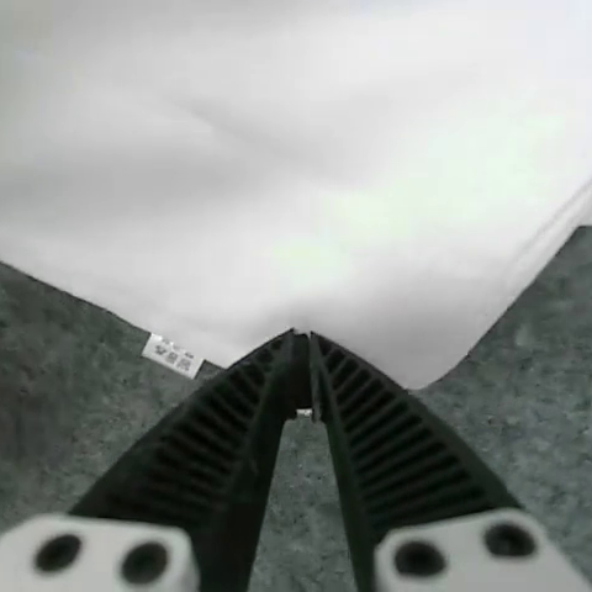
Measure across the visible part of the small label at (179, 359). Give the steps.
Actual span ≈ 1.6 cm
Opposite edges: (147, 344), (198, 369)
Apparent span = √((198 - 147)² + (369 - 344)²) = 57 px
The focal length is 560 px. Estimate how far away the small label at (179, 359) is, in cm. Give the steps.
Distance from the camera = focal length × actual span / apparent span = 560 × 1.6 / 57 = 15.7 cm
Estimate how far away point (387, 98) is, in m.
0.124
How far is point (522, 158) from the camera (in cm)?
12.8
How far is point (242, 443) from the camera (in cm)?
9.8
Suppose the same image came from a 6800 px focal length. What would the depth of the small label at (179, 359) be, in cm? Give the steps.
Distance from the camera = focal length × actual span / apparent span = 6800 × 1.6 / 57 = 190.9 cm
